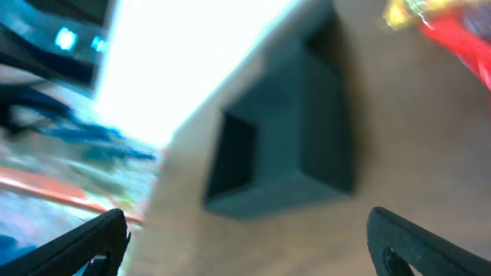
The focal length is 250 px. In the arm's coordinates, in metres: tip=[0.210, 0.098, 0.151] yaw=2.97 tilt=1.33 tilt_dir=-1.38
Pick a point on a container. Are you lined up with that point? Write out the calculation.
Container: pixel (284, 146)
Spot straight below the gripper: below the image
Gap right in the image ≈ -0.122 m
Gap up in the image ≈ 0.192 m
Image right, in the arm's axes = (cos(yaw), sin(yaw)) = (cos(2.97), sin(2.97)) = (-0.985, 0.171)
Image up, in the arm's axes = (-sin(yaw), cos(yaw)) = (-0.171, -0.985)
Move = gap right × image right + gap up × image up = -0.122 × (-0.985, 0.171) + 0.192 × (-0.171, -0.985) = (0.087, -0.210) m
Target = tip + move = (0.210, 0.098) + (0.087, -0.210) = (0.297, -0.112) m
Distance to move = √(0.087² + (-0.210)²) = 0.227 m
Lined up (within 0.02 m)? 0.227 ≥ 0.02, so no
